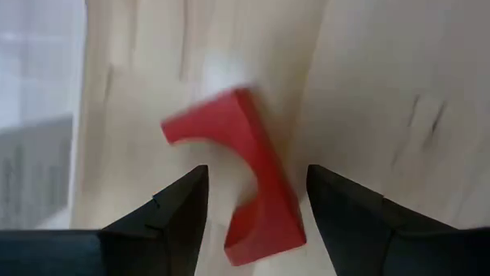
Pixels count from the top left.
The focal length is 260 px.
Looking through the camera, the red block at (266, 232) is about 9cm away.
